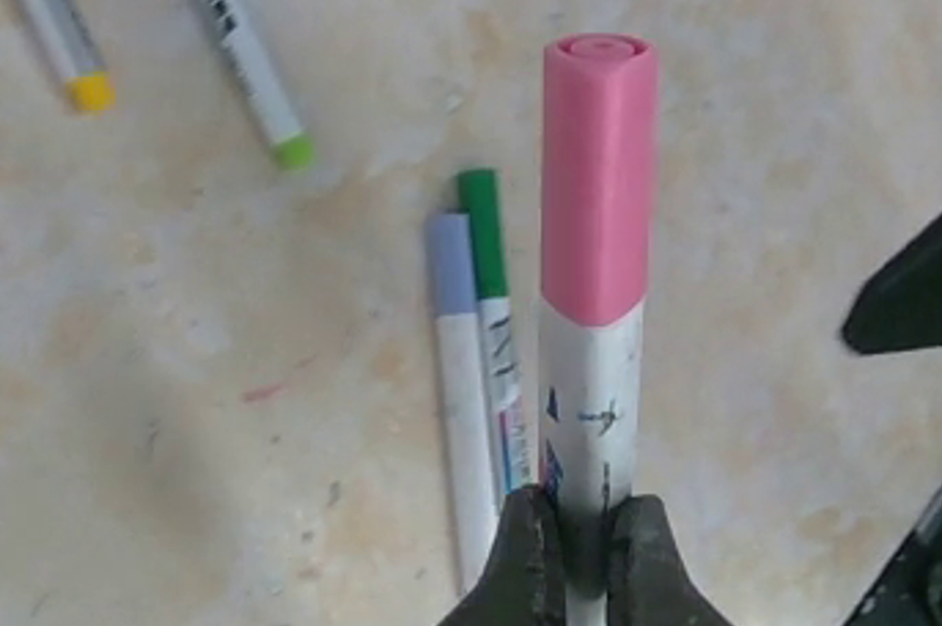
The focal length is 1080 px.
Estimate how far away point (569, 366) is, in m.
0.13
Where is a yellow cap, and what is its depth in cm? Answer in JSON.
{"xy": [92, 94], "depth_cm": 26.0}
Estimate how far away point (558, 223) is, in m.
0.12
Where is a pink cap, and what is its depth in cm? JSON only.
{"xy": [597, 116], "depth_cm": 11.0}
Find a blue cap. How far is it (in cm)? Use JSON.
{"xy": [451, 234], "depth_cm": 32.5}
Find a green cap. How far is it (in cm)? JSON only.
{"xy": [476, 185], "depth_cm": 33.1}
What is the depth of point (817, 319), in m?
0.46
